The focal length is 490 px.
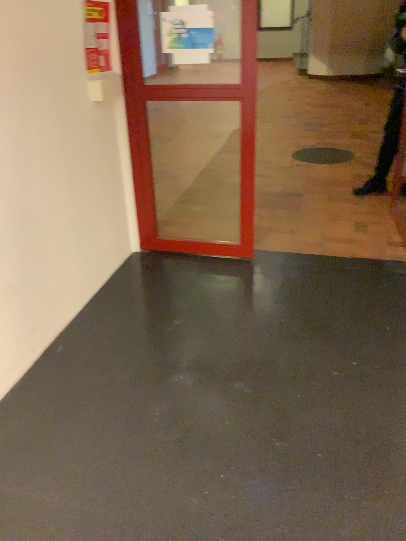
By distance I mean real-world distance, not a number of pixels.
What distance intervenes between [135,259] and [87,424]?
149 cm

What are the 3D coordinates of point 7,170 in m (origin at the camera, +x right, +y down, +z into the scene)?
(-0.82, -0.42, 2.02)

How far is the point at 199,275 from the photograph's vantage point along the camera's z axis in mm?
3061

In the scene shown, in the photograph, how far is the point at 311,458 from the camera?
1.80 m

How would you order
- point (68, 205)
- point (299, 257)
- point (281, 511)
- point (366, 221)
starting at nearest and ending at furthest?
point (281, 511), point (68, 205), point (299, 257), point (366, 221)

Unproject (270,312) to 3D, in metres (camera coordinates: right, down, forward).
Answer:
(0.37, 0.23, 2.67)

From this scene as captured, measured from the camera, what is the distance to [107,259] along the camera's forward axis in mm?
3062

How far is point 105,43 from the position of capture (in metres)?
2.59

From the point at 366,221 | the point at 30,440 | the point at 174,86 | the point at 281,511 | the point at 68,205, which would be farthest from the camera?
the point at 366,221

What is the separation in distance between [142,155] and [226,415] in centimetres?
182

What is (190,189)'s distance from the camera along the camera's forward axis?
458 centimetres

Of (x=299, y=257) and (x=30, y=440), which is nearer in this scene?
(x=30, y=440)

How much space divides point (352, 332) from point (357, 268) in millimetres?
708

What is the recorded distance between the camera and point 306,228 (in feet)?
11.9

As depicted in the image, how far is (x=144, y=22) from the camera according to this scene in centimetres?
269

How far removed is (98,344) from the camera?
2460 millimetres

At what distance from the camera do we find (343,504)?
64.3 inches

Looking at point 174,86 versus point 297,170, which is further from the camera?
point 297,170

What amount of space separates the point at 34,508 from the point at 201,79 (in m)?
2.24

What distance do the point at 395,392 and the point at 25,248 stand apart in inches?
68.7

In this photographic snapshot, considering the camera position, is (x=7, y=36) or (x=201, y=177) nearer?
(x=7, y=36)

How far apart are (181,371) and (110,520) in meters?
0.77

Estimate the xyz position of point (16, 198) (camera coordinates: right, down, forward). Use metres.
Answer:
(-0.81, -0.31, 2.09)
